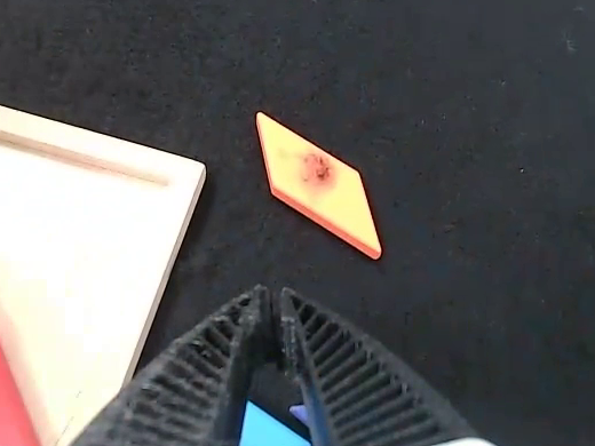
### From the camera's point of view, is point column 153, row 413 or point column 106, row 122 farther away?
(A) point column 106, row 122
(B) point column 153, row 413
A

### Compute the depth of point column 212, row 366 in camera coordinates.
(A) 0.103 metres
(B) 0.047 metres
A

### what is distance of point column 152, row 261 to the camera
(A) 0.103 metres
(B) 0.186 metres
B

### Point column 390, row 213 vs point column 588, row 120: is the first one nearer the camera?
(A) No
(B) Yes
B

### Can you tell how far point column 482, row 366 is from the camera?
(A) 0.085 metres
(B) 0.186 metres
B

